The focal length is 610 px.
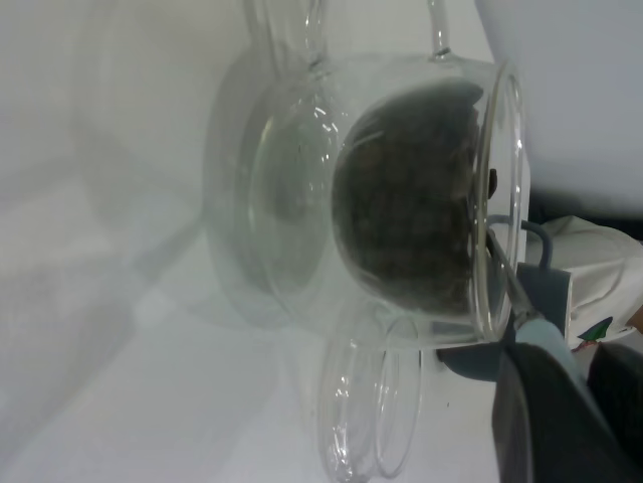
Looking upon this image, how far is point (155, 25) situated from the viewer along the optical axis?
0.17 m

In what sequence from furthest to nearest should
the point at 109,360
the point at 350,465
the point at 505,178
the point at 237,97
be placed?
the point at 350,465
the point at 505,178
the point at 237,97
the point at 109,360

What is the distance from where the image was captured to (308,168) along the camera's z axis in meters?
0.25

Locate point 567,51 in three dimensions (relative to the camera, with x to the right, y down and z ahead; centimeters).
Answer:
(28.2, -23.3, 73.5)

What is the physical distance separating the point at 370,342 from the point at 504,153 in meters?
0.14

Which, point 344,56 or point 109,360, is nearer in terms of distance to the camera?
point 109,360

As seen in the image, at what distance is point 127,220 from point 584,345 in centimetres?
133.9

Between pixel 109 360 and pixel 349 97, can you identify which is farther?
pixel 349 97

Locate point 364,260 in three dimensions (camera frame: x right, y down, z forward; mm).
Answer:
(11, 4, 193)

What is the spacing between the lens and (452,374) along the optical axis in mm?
536

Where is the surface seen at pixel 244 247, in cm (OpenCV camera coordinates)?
(-2.9, -0.1, 21.6)

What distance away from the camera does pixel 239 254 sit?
0.701 ft

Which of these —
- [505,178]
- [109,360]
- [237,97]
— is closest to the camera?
[109,360]

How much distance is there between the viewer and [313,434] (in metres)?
0.28

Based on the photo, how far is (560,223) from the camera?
4.030 feet

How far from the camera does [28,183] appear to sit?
0.13m

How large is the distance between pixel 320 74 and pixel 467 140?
0.355ft

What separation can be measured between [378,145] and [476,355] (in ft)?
0.95

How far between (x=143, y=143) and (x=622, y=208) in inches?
45.66

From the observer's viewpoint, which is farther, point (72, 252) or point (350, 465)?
point (350, 465)

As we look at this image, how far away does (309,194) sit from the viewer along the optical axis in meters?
0.26

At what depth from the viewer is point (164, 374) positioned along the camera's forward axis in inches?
7.11

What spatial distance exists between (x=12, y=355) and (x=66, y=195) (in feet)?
0.12
